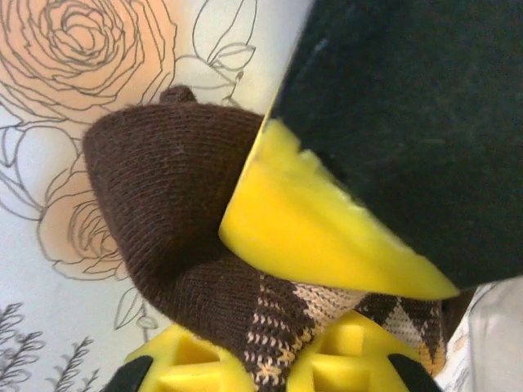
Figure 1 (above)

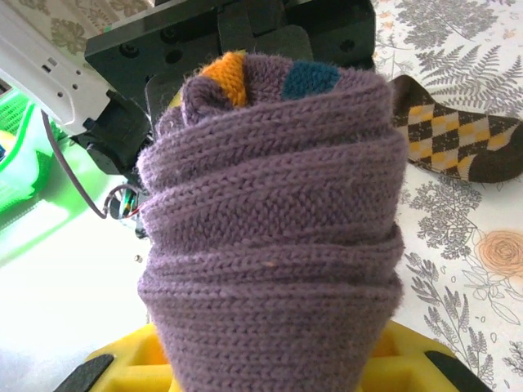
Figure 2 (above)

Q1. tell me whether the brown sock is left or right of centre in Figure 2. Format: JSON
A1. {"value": "right"}

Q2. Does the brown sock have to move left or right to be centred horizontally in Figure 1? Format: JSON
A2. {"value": "right"}

